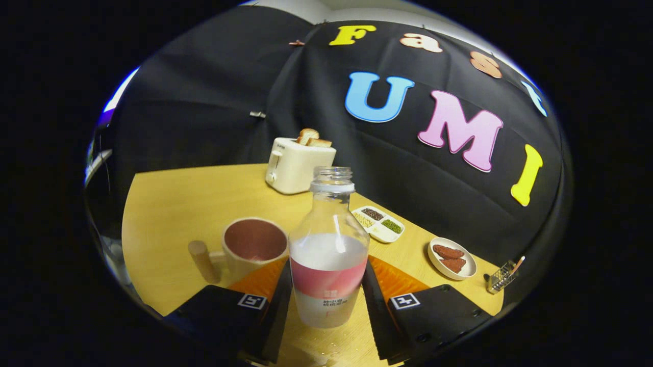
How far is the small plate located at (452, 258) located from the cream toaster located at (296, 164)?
Straight line: 53.3 cm.
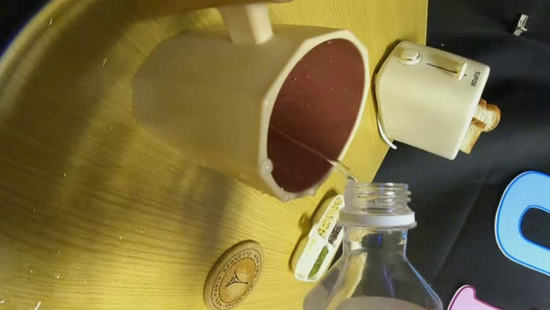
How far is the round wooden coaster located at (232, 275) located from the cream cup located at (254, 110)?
Straight line: 23.2 cm.
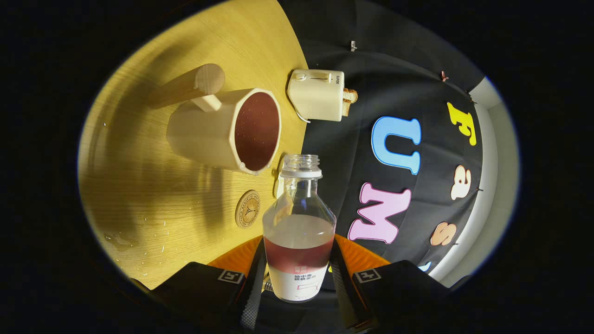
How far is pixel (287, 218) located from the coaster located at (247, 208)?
Straight line: 20.6 cm.
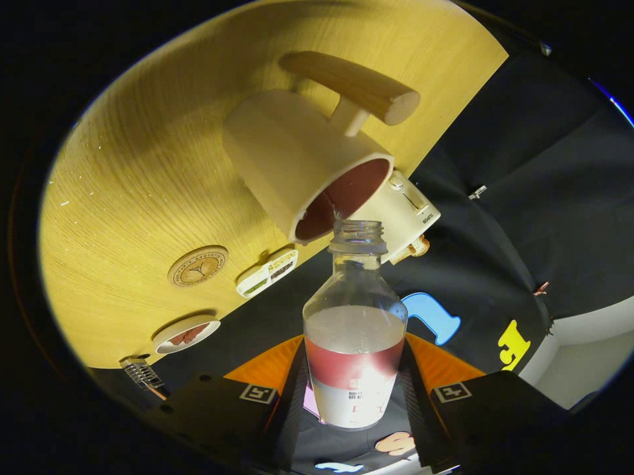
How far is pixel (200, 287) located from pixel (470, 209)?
Straight line: 114.4 cm.
